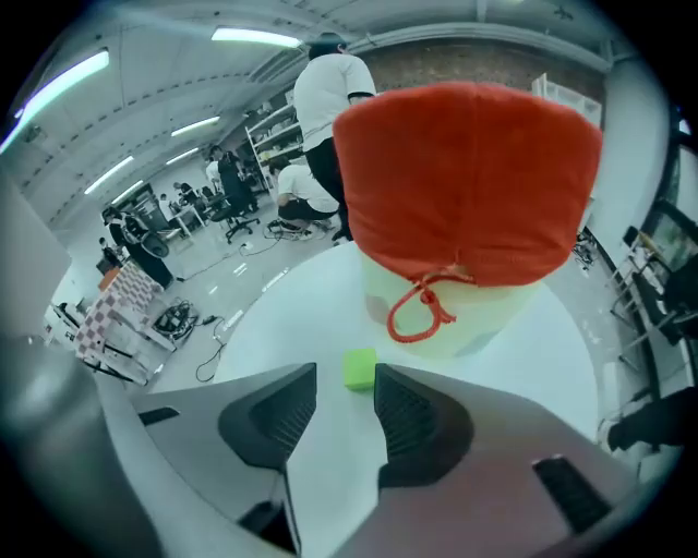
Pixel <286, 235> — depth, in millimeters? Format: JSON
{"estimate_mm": 1821}

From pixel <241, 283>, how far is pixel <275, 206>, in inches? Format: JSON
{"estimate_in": 86}

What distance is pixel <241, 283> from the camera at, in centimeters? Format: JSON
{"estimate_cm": 135}

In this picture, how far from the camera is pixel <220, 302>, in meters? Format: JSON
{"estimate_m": 1.23}

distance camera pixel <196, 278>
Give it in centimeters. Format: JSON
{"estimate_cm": 163}

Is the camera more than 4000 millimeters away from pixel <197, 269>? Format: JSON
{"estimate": false}

